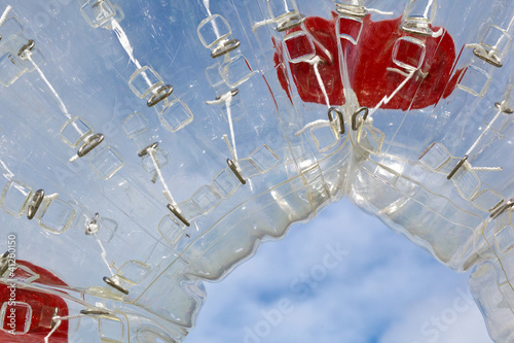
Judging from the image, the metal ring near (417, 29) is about 0.05 m long.
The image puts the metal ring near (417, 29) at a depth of 1.46 m.
